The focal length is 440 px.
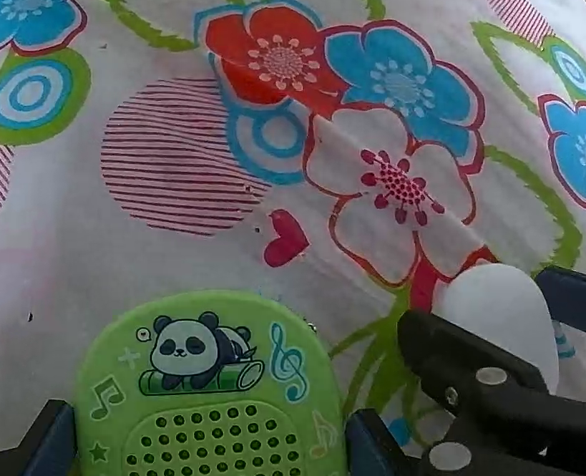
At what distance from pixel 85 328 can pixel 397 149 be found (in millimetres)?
125

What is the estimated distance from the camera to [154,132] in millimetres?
144

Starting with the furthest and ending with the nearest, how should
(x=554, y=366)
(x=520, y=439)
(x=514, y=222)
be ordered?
(x=514, y=222)
(x=554, y=366)
(x=520, y=439)

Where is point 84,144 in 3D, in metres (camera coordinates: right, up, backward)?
(-0.070, 0.034, -0.138)

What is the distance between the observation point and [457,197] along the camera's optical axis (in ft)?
0.520

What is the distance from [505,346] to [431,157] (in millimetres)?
74

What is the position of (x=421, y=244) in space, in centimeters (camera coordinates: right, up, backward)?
(4.4, -0.1, -14.8)

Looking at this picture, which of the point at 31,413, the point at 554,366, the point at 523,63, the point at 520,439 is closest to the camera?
the point at 520,439

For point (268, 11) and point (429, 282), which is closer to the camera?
point (429, 282)

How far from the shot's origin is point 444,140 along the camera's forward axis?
0.546 feet

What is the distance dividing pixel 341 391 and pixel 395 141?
3.63 inches

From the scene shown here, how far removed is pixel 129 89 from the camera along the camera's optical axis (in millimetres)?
149

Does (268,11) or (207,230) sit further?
(268,11)

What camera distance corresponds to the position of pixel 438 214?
0.153 meters

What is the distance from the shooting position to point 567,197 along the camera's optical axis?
173mm

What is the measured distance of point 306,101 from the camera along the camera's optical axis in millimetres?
160

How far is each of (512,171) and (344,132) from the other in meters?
0.076

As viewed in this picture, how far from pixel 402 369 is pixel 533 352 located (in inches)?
1.81

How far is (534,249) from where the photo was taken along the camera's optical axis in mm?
159

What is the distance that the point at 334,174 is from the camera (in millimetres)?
151

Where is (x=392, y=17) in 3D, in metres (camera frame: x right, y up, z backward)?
(0.051, 0.105, -0.189)

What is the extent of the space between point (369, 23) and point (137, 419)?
0.602 feet

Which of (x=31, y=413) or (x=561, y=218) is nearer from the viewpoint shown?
(x=31, y=413)
